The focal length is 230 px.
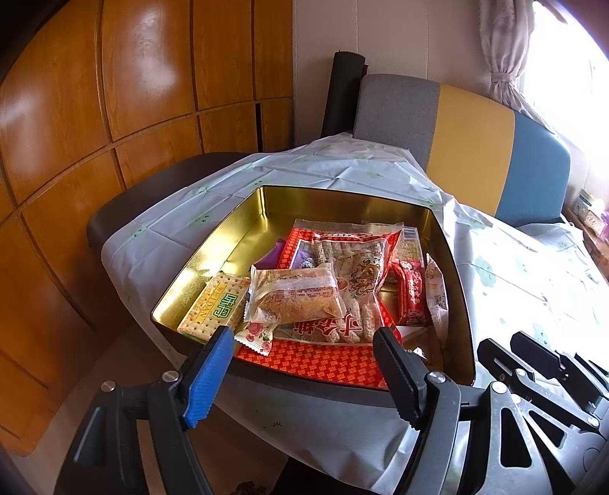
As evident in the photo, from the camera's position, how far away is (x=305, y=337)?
8.08 inches

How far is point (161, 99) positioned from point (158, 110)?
0.159ft

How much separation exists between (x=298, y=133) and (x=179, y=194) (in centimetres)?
118.8

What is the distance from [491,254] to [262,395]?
1.351ft

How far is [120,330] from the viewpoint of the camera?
801mm

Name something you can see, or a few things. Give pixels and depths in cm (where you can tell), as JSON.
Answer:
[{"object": "small red bar", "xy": [410, 297], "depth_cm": 21.4}, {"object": "little flowered sweet", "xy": [254, 335], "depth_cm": 19.9}, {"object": "yellow cracker pack", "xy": [212, 304], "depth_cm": 22.4}, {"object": "clear-wrapped golden cake", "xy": [297, 294]}, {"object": "gold-lined tin", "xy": [244, 229], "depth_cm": 34.3}]

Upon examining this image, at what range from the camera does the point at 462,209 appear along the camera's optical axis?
410mm

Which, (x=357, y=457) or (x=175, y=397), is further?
(x=357, y=457)

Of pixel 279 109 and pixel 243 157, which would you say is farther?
pixel 279 109

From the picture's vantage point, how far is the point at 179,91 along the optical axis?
619mm

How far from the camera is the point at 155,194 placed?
1.698 feet

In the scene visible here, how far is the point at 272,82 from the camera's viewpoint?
1020 mm

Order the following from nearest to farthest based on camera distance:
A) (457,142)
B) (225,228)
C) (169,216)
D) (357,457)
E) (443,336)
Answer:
(357,457)
(443,336)
(225,228)
(169,216)
(457,142)

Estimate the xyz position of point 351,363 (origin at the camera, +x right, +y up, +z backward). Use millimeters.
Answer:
(40, -80, -177)

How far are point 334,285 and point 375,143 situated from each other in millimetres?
872

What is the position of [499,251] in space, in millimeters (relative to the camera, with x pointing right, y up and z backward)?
(365, 26, -320)

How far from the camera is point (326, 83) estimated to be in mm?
1092

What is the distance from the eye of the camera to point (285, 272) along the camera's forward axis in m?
0.227
